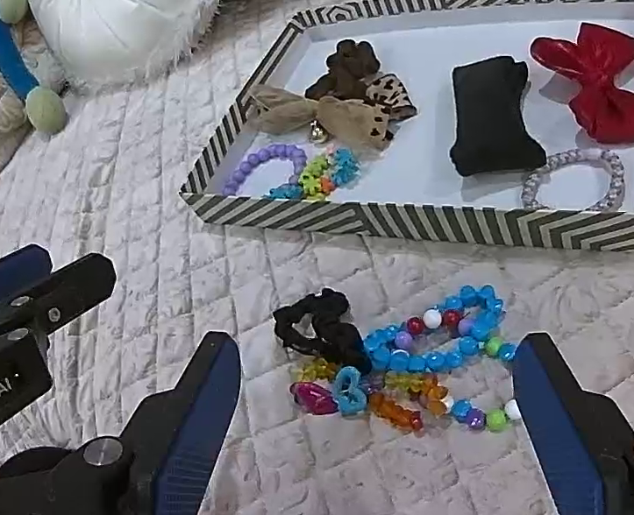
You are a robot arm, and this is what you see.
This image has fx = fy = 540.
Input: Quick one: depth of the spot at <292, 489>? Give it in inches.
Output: It's about 10.1 in away.
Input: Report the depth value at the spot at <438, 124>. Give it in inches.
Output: About 14.2 in from the camera.
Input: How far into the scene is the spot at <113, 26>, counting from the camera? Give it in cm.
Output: The camera is 56.5 cm from the spot at <113, 26>.
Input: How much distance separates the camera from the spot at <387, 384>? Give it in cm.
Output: That's 25.7 cm.
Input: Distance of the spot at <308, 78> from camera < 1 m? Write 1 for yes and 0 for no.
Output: 1
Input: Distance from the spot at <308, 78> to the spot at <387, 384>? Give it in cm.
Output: ~30.3 cm
